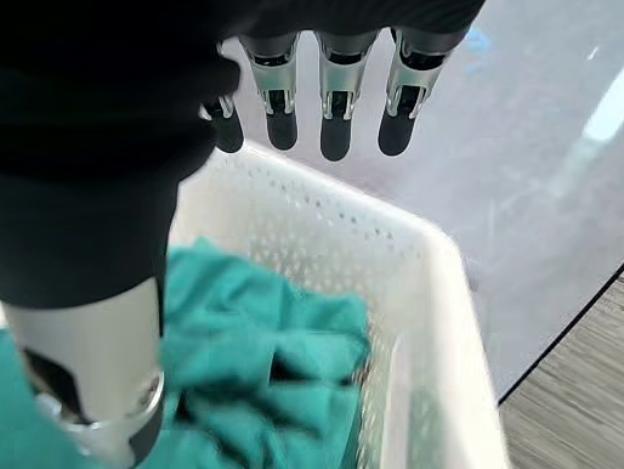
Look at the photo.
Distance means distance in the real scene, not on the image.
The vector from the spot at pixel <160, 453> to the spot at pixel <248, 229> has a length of 20.8 cm.
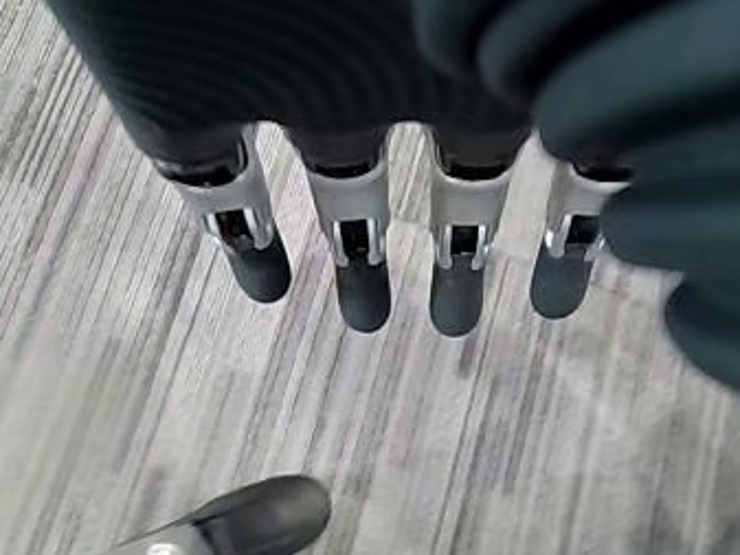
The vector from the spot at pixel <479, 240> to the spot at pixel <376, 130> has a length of 5.8 cm.
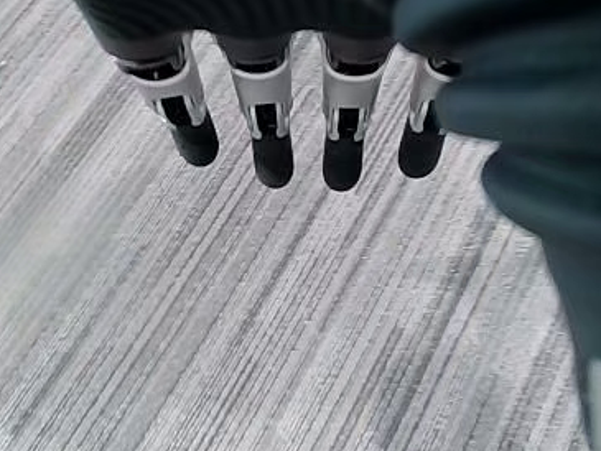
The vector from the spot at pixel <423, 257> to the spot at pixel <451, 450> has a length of 16.7 cm.
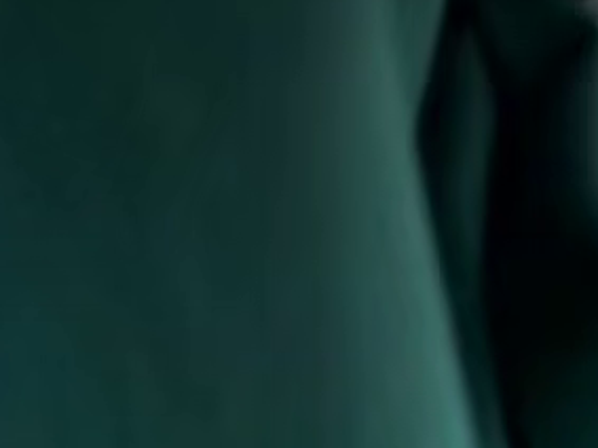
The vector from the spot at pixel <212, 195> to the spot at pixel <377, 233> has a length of 1.7 cm.
